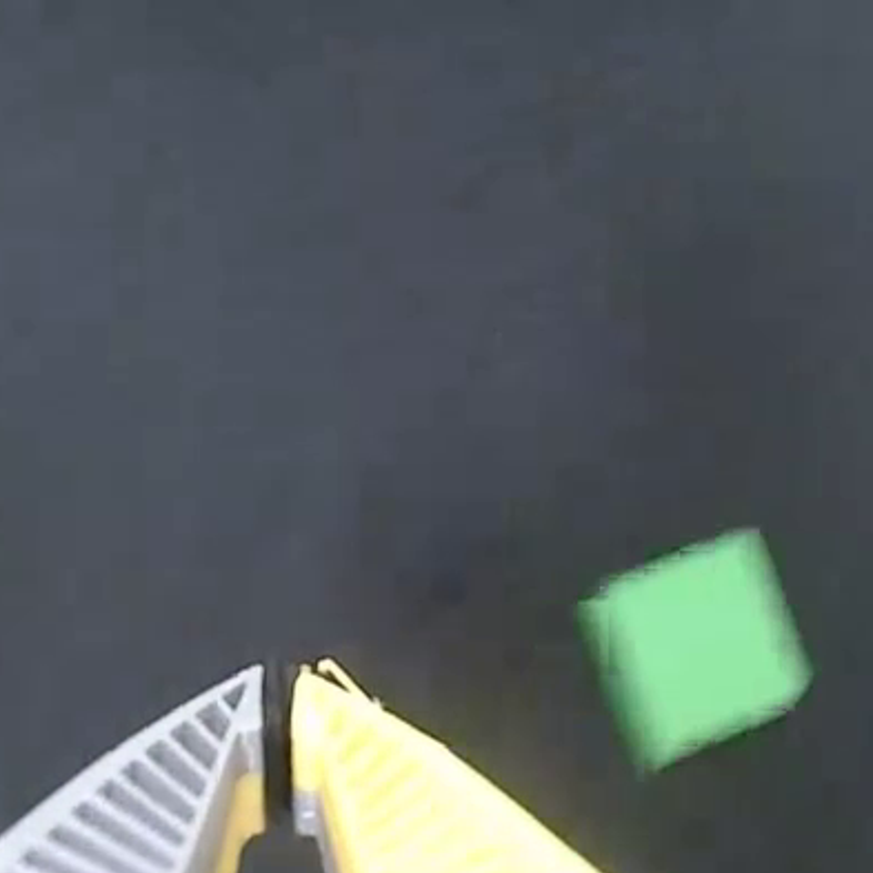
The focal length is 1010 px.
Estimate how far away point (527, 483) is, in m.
0.191
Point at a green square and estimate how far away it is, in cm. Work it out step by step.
Pixel: (694, 638)
Opposite edges: (607, 685), (788, 610)
Apparent span = sqrt((788 - 607)**2 + (685 - 610)**2) = 196 px
Real span ~ 4.0 cm
Depth = focal length * real span / apparent span = 1010 * 4.0 / 196 = 20.6 cm
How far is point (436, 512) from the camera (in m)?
0.188
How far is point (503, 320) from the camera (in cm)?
19.0
